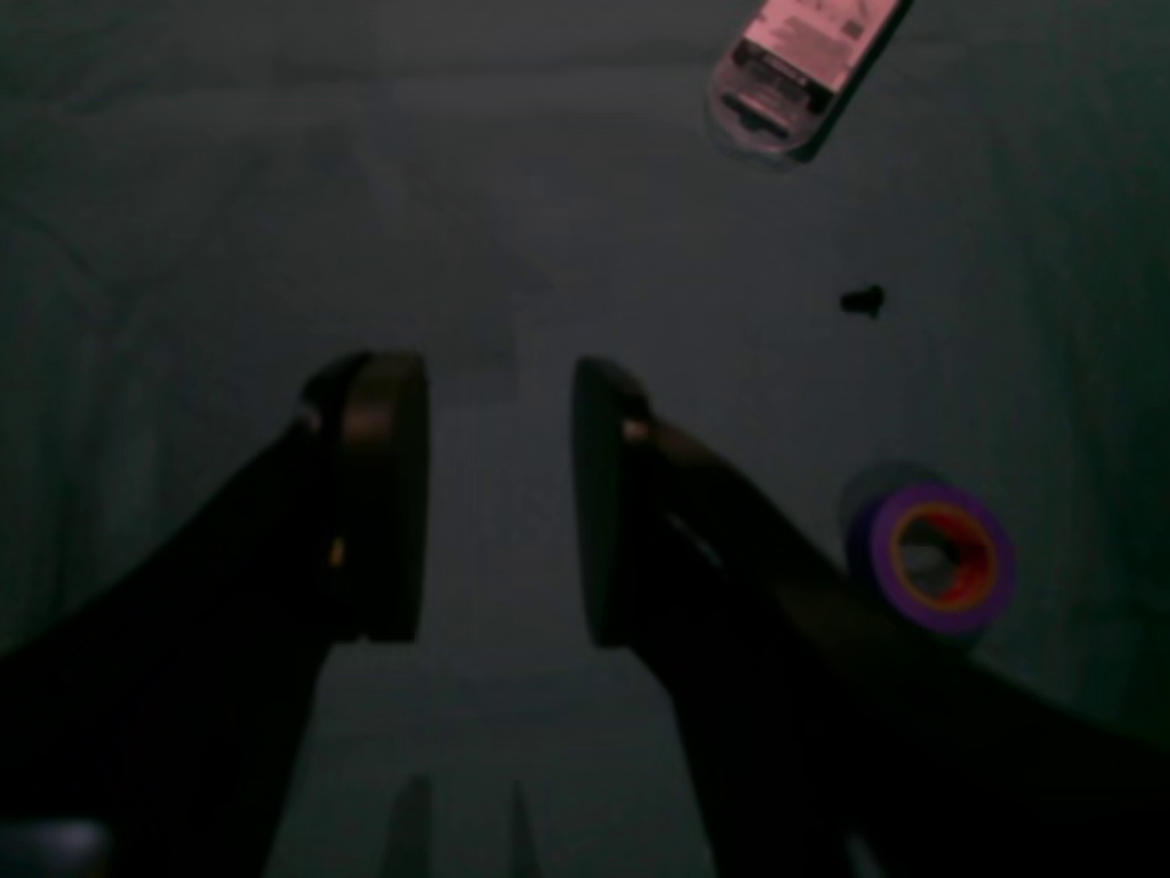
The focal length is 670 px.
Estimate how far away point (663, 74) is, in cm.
28.5
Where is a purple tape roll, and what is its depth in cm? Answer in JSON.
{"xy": [950, 605], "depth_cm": 23.0}
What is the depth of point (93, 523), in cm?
22.0
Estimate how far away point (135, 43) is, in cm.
26.6
